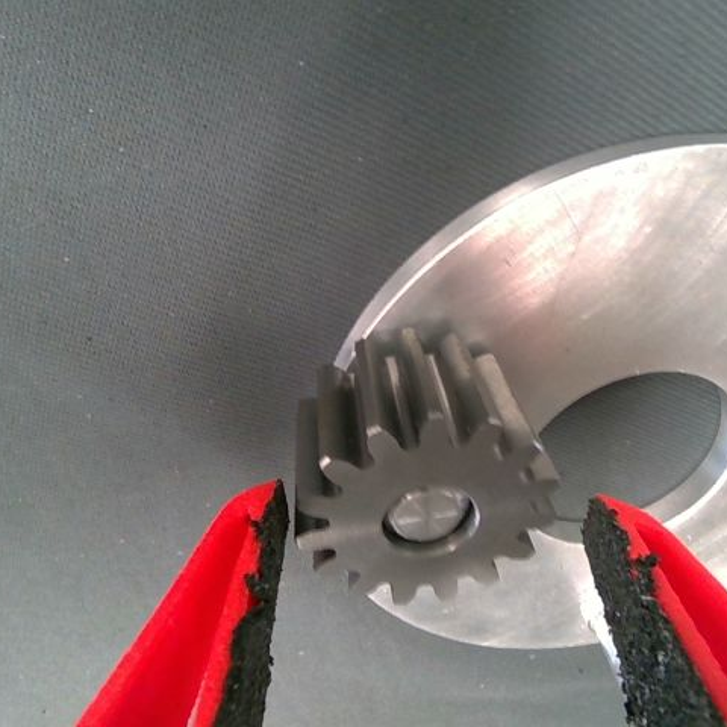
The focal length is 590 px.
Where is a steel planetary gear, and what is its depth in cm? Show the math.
Pixel: (427, 477)
Opposite edges: (297, 466), (552, 466)
Span in the image = 552 - 297 = 255 px
Actual span ≈ 3.8 cm
Depth = focal length · actual span / span in the image = 590 · 3.8 / 255 = 8.8 cm
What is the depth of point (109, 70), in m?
0.083
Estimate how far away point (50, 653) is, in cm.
15.4
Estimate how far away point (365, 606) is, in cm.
15.7
